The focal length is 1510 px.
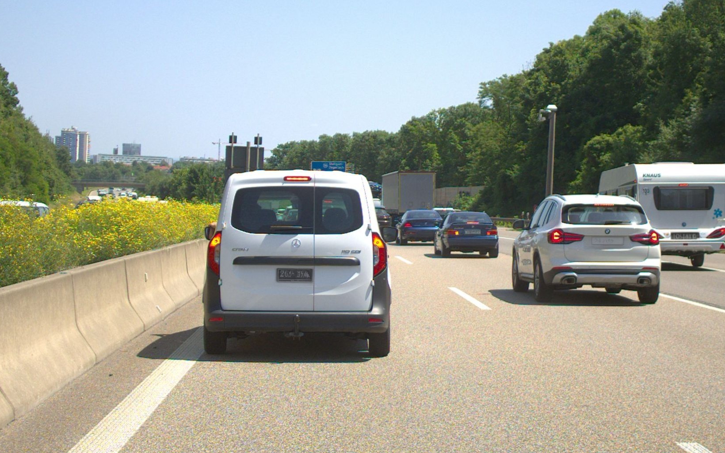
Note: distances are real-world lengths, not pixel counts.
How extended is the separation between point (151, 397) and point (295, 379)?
63.7 inches

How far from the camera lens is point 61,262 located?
1385 cm

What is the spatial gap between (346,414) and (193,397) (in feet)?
4.76

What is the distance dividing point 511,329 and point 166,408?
791 cm

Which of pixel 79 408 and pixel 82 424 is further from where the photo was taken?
pixel 79 408

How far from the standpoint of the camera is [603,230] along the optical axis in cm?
2222

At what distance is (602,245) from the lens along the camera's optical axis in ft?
73.0

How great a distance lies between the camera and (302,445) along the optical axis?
9406 mm

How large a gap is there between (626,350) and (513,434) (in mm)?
6195

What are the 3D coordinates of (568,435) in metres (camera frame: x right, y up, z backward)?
(1.36, -1.37, -10.01)

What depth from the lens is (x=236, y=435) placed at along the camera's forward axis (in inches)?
386

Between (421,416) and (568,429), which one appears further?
(421,416)

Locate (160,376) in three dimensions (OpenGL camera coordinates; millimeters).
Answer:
(-1726, -1269, -12907)

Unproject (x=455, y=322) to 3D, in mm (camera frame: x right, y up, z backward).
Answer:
(1181, -1207, -19129)

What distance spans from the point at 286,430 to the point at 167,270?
10.1 m

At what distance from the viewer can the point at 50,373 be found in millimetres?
11362

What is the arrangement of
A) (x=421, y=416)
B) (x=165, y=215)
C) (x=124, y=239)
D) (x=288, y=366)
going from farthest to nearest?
(x=165, y=215) → (x=124, y=239) → (x=288, y=366) → (x=421, y=416)

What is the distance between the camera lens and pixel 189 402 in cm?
1137

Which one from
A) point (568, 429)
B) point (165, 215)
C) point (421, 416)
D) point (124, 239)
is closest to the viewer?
point (568, 429)

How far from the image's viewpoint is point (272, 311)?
13.6 m

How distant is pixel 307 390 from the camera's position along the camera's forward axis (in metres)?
12.1

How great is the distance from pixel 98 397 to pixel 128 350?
3.35 m

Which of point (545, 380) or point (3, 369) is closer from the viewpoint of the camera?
point (3, 369)
